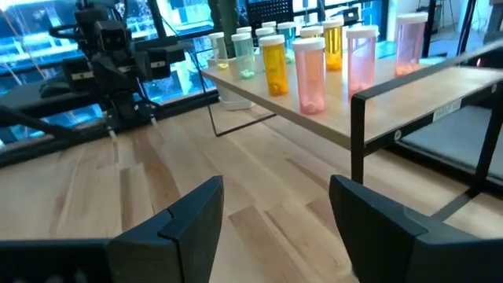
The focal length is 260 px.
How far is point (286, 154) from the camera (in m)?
0.45
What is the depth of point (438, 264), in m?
0.05
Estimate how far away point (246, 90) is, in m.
0.33
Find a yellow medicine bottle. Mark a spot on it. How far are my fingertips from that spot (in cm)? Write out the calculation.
Where the fingertips would meet: pixel (281, 185), depth ≈ 10.9 cm
Yellow medicine bottle: pixel (271, 42), depth ≈ 25.8 cm
Ahead = object depth - fingertip depth = 25.8 - 10.9 = 14.9 cm
Right of the fingertips ≈ 0.4 cm
Down from the fingertips ≈ -11.9 cm
Total distance = √(ahead² + right² + down²) = √(14.9² + 0.4² + (-11.9)²) = 19.1 cm
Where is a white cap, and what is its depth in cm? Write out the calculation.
Pixel: (306, 44)
Opposite edges: (293, 45), (324, 43)
Span in the image = √((324 - 293)² + (45 - 43)²) = 31 px
True span ≈ 2.4 cm
Depth = focal length × true span / span in the image = 260 × 2.4 / 31 = 20.1 cm
